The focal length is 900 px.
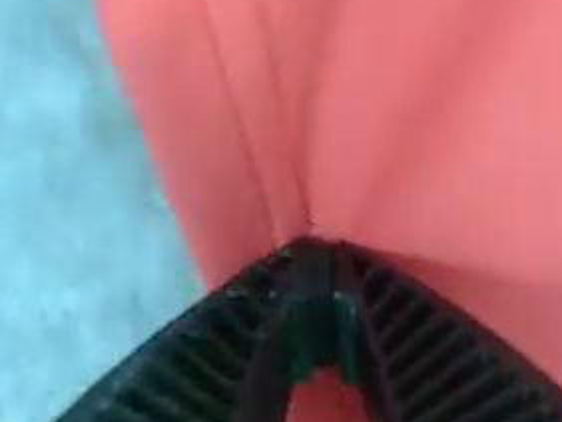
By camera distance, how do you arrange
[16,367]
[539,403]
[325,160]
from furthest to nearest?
[16,367] > [325,160] > [539,403]

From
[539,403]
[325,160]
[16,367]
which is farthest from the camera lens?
[16,367]

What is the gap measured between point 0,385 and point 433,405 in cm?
7.9

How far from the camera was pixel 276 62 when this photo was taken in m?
0.110

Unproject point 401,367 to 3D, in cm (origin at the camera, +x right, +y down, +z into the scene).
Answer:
(1.4, 1.8, 10.4)

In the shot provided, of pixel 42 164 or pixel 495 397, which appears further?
pixel 42 164

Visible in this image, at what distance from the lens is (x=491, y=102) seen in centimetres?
10.8

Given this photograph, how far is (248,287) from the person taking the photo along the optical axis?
0.386ft

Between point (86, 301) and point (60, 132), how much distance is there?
28 millimetres

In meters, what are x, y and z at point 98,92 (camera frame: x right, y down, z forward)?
(-0.023, -0.015, 0.116)

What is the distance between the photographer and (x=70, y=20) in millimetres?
111

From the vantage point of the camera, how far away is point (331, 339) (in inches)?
4.87

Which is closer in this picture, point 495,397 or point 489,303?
point 495,397

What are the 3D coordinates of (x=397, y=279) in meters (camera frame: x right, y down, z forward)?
(0.015, 0.009, 0.116)

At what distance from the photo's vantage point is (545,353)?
12.6cm

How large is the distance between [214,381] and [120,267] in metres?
0.035

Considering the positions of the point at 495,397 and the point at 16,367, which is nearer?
the point at 495,397

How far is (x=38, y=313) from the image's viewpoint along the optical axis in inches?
5.49

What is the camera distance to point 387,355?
10.5 cm

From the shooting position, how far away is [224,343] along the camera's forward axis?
109mm

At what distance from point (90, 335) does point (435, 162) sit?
0.060m

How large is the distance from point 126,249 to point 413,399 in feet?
0.163

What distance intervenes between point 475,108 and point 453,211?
0.015 metres
